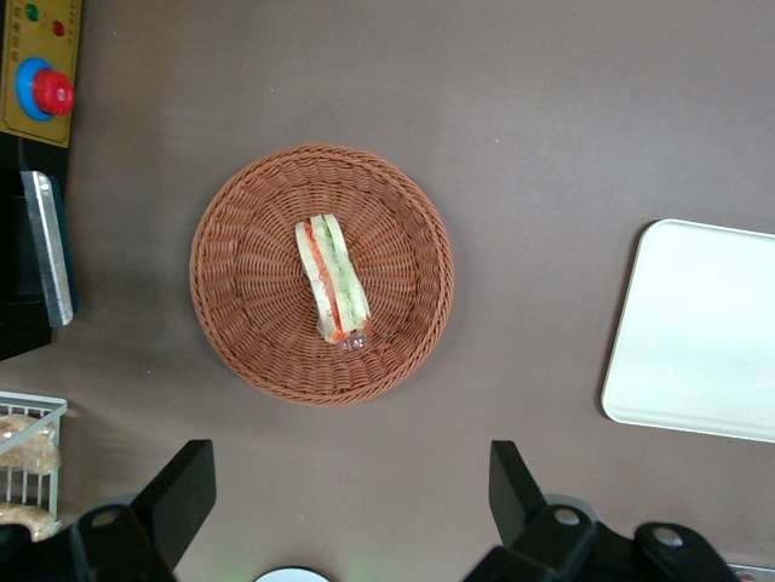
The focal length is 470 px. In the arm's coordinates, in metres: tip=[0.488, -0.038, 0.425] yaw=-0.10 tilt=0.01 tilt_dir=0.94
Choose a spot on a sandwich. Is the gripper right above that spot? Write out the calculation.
Sandwich: at (337, 290)
Going straight down, the gripper lands at: (376, 287)
Error right in the image: about -0.042 m
Error up in the image: about 0.006 m
Image right, in the arm's axes = (cos(yaw), sin(yaw)) = (cos(-0.10), sin(-0.10)) = (0.995, -0.100)
Image up, in the arm's axes = (-sin(yaw), cos(yaw)) = (0.100, 0.995)
Move = error right * image right + error up * image up = -0.042 * (0.995, -0.100) + 0.006 * (0.100, 0.995) = (-0.041, 0.010) m
Target = tip + move = (0.488, -0.038) + (-0.041, 0.010) = (0.447, -0.028) m
Distance to move = sqrt((-0.041)^2 + 0.010^2) = 0.042 m
Lined up (within 0.02 m)? 0.042 >= 0.02, so no
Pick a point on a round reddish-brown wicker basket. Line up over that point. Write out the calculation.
Round reddish-brown wicker basket: at (254, 306)
Going straight down, the gripper lands at: (376, 287)
Error right in the image: about -0.149 m
Error up in the image: about -0.021 m
Image right, in the arm's axes = (cos(yaw), sin(yaw)) = (cos(-0.10), sin(-0.10)) = (0.995, -0.100)
Image up, in the arm's axes = (-sin(yaw), cos(yaw)) = (0.100, 0.995)
Move = error right * image right + error up * image up = -0.149 * (0.995, -0.100) + (-0.021) * (0.100, 0.995) = (-0.150, -0.006) m
Target = tip + move = (0.488, -0.038) + (-0.150, -0.006) = (0.338, -0.044) m
Distance to move = sqrt((-0.150)^2 + (-0.006)^2) = 0.150 m
Lined up to begin with (within 0.02 m)? 0.150 >= 0.02, so no
